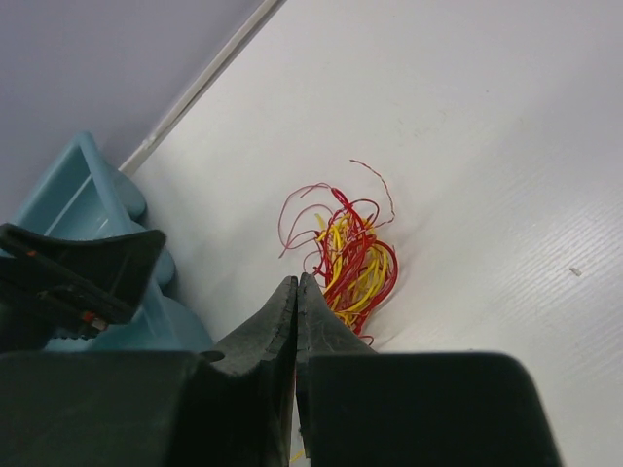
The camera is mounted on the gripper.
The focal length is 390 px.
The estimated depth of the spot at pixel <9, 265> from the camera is 23.6 cm.
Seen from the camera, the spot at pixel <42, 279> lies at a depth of 24.7 cm.
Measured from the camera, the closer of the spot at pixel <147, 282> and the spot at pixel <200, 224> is the spot at pixel <147, 282>.
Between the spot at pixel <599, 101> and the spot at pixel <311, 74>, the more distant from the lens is the spot at pixel <311, 74>.
